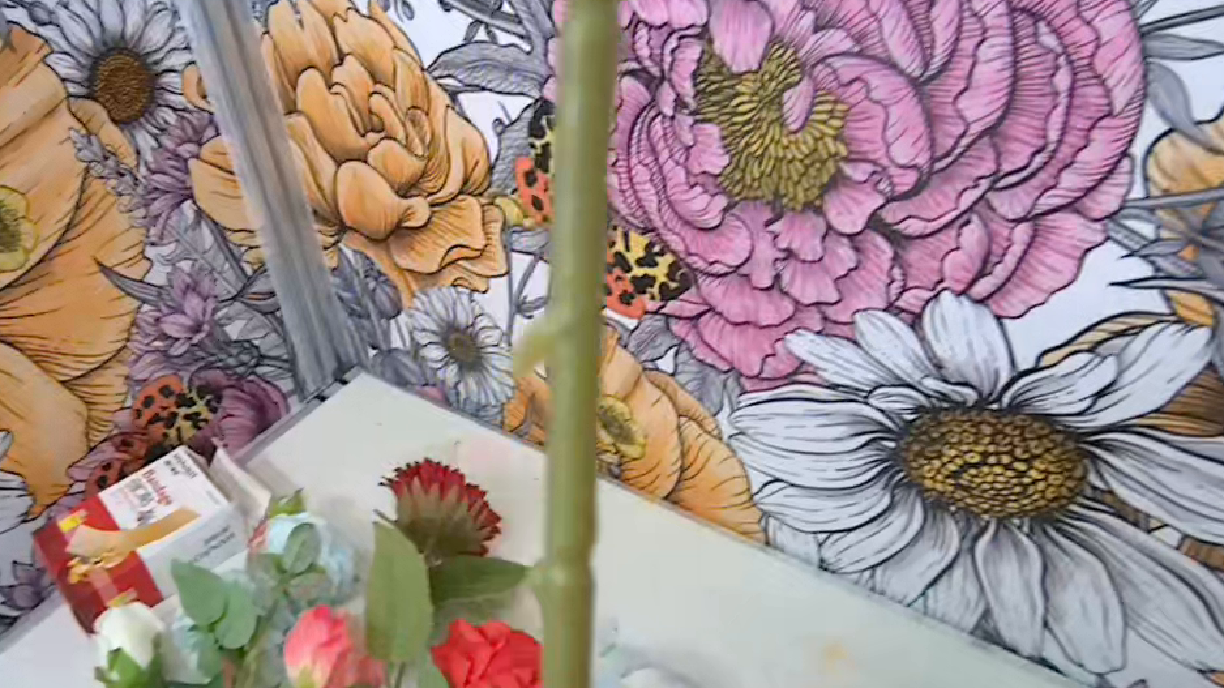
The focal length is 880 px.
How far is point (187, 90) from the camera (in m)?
0.712
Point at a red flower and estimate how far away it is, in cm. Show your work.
Location: (449, 521)
Edge pixels: (403, 467), (480, 554)
Span in the image = sqrt((480 - 403)^2 + (554 - 467)^2) = 116 px
Physical span: about 8.4 cm
Depth = focal length * physical span / span in the image = 880 * 8.4 / 116 = 63.7 cm
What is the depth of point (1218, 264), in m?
0.403
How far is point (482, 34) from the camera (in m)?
0.588
